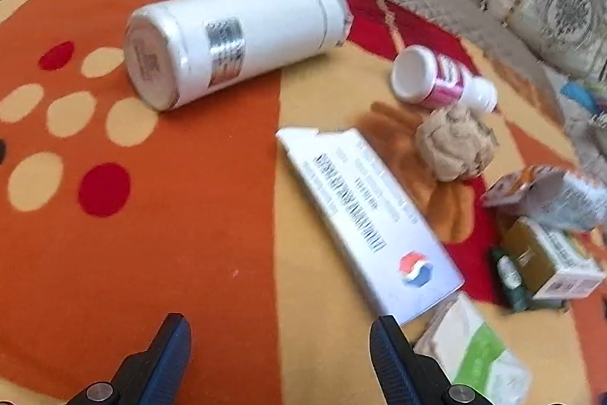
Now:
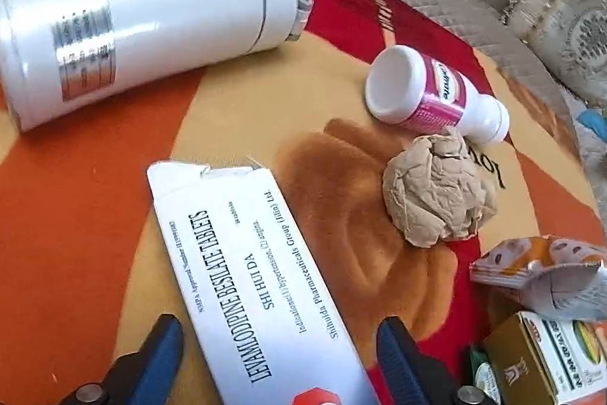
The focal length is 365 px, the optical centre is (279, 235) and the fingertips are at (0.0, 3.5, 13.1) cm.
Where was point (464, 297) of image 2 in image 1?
[480, 217]
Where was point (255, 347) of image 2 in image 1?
[373, 230]
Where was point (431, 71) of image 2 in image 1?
[439, 63]
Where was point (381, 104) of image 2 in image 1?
[404, 90]
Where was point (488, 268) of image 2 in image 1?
[494, 195]
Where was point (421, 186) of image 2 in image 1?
[443, 140]
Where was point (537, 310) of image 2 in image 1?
[533, 216]
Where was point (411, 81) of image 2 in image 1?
[426, 71]
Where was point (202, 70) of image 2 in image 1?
[280, 69]
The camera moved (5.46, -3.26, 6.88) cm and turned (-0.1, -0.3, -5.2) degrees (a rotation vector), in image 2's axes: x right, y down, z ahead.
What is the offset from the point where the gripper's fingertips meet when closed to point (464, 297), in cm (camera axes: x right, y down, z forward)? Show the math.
In image 1: (480, 217)
Lens distortion: too large to triangulate
Depth ≈ 17.3 cm
Right of the camera ≈ 9.8 cm
Down from the camera ≈ 3.3 cm
From the fingertips = (right, down, depth) - fingertips = (9.8, 3.3, 17.3) - (0.0, 3.5, 13.1) = (9.8, -0.2, 4.2) cm
If I closed now, would that point be between the fingertips? no
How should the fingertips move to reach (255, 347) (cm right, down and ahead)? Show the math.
In image 1: (373, 230)
Lens distortion: small
With the camera's turn undone = (373, 230) rotated by (0.1, 0.3, 5.2) degrees = (375, 238)
Disparity in x = 375 - 255 = 120 px
Pixels from centre = 375 - 279 = 96 px
Depth = (focal length × move right - pixels from centre × move ahead) / disparity = (365 × 5.46 - 96 × 6.88) / 120 = (1992.9 - 660.48) / 120 = 1332.42 / 120 = 11.1 cm
Right of the camera ≈ -0.8 cm
Down from the camera ≈ 3.6 cm
From the fingertips = (right, down, depth) - fingertips = (-0.8, 3.6, 11.1) - (0.0, 3.5, 13.1) = (-0.8, 0.1, -2.0) cm
If I closed now, would that point be between the fingertips? yes
